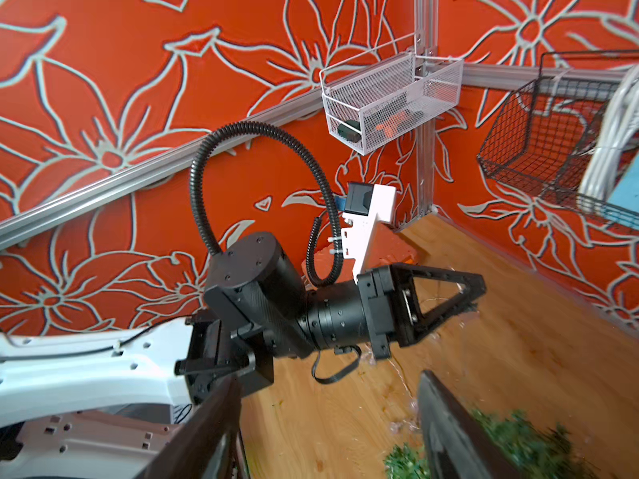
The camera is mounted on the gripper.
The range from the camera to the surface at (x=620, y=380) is 43.7cm.
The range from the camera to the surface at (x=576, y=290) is 56.6cm.
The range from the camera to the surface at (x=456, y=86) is 52.4cm.
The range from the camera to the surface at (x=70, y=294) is 54.7cm.
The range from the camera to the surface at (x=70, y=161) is 44.7cm.
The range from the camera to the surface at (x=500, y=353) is 51.6cm.
